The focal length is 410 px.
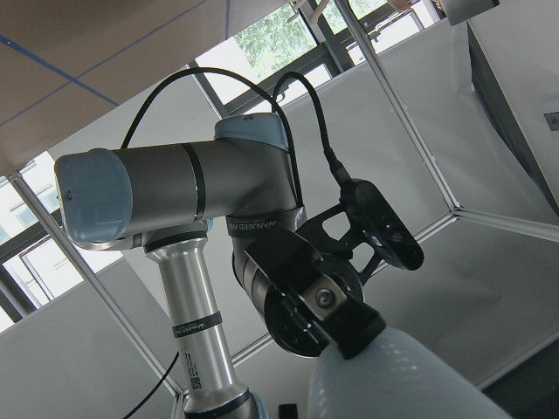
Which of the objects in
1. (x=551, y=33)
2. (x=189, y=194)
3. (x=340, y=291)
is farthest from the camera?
(x=551, y=33)

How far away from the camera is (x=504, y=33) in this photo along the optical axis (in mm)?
2500

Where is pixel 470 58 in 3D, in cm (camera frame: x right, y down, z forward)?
(132.5, -106.6, 282.4)

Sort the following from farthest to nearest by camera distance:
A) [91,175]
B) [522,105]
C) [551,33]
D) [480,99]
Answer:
[480,99] → [522,105] → [551,33] → [91,175]

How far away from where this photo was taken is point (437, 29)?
107.75 inches

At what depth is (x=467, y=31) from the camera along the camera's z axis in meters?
2.750

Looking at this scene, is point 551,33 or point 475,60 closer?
point 551,33

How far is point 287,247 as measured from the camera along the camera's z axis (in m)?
0.210

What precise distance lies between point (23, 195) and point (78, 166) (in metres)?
1.082

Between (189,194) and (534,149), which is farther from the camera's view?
(534,149)

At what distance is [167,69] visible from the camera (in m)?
1.199

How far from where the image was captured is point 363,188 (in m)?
0.326

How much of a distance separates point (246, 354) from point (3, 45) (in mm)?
1080

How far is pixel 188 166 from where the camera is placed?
369 millimetres

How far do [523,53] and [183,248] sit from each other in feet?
8.800

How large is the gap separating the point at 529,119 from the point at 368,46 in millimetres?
2018

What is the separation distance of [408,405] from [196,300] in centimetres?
47.9

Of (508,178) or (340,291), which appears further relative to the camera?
(508,178)

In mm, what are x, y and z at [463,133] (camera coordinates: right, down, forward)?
(1323, -562, 2931)

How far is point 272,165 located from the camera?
0.406 m

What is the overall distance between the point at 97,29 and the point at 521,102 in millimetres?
2817

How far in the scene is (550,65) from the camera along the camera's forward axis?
7.626 ft

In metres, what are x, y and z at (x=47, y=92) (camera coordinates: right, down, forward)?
(-0.488, -0.250, 0.850)
